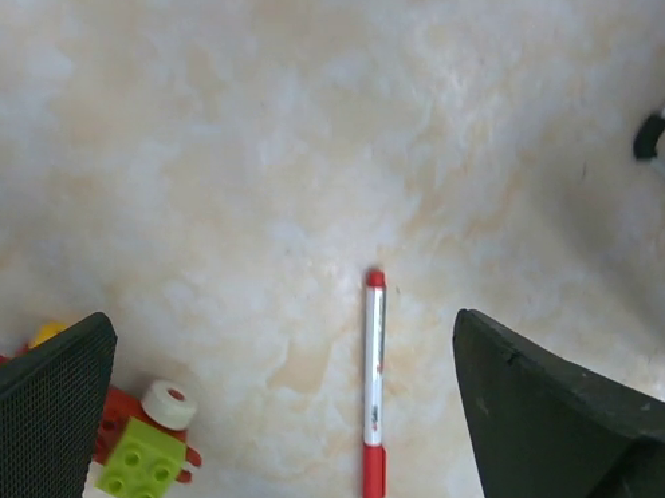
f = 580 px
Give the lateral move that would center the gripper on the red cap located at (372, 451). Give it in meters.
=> Right 0.050 m.
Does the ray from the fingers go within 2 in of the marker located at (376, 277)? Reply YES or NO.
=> NO.
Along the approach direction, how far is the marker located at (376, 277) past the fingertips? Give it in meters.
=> ~0.110 m.
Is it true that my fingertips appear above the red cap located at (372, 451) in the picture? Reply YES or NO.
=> YES.
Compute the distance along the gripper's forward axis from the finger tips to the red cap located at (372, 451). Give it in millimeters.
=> ~45 mm.
